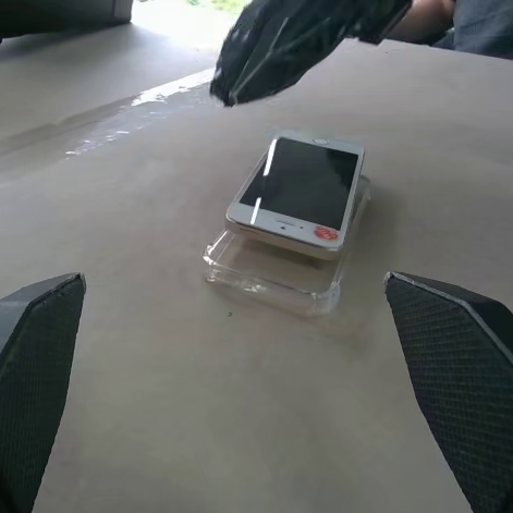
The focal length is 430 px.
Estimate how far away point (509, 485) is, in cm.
6.2
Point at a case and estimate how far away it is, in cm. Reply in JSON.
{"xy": [301, 283], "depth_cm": 19.6}
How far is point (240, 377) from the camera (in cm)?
15.2
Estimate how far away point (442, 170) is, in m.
0.29
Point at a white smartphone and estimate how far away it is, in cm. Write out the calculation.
Location: (294, 204)
Edge pixels: (251, 177), (352, 205)
Size in pixels = sqrt((352 - 251)^2 + (205 - 177)^2) = 105 px
Actual size: about 5.5 cm
Depth = focal length * actual size / size in pixels = 430 * 5.5 / 105 = 22.5 cm
